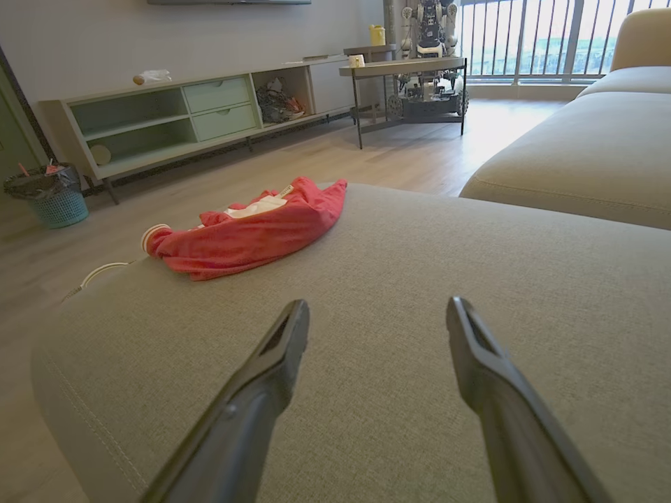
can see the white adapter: false
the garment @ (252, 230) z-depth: 14.6 inches
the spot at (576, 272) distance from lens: 10.8 inches
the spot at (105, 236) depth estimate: 62.7 inches
